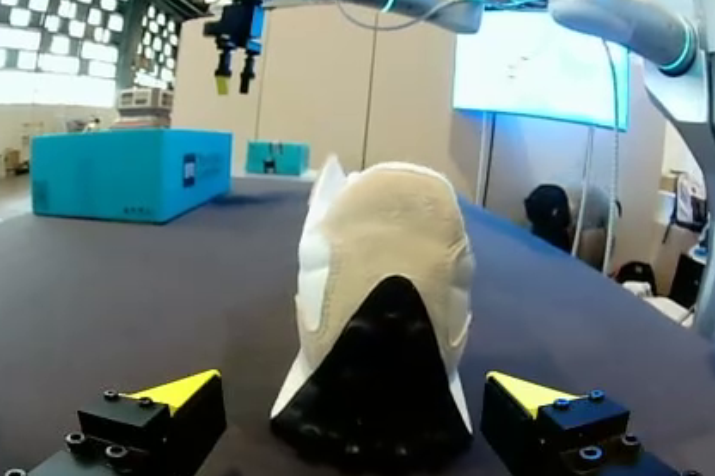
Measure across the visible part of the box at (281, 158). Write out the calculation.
Actual size ≈ 31.5 cm
Edges: (246, 156), (308, 160)
Apparent size = √((308 - 246)² + (160 - 156)²) = 62 px
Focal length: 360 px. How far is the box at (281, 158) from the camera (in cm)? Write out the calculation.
Depth = focal length · actual size / apparent size = 360 · 31.5 / 62 = 182.9 cm
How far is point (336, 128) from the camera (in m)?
2.356
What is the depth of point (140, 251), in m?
0.364
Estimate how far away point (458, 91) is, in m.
2.017
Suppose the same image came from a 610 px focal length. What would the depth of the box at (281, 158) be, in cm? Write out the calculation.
Depth = focal length · actual size / apparent size = 610 · 31.5 / 62 = 309.9 cm
